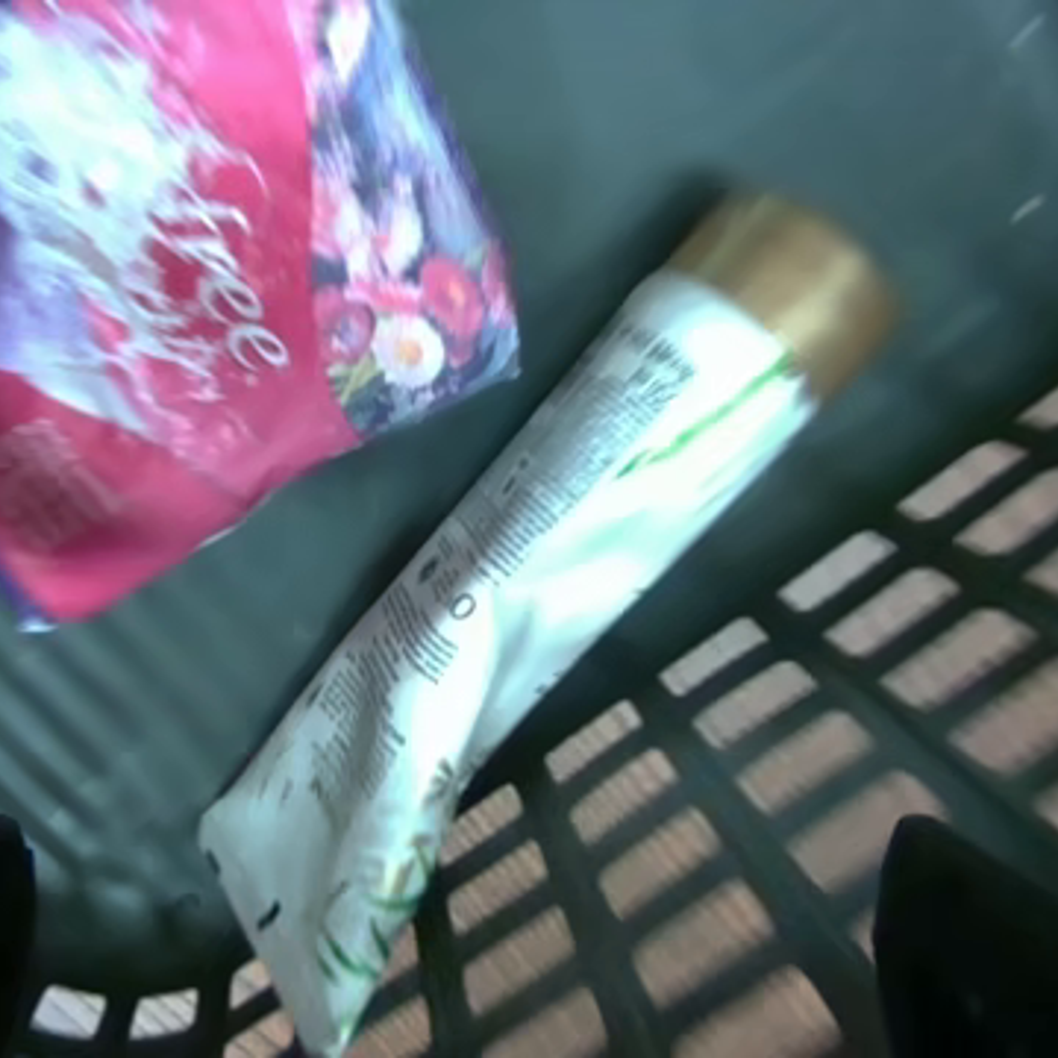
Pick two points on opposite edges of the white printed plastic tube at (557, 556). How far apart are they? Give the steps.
True size ≈ 21.0 cm
Endpoints: (258, 952), (813, 219)
Size in the image = √((813 - 258)² + (952 - 219)²) = 919 px
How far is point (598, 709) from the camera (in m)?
0.245
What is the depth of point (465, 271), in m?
0.184
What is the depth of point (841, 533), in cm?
23.8
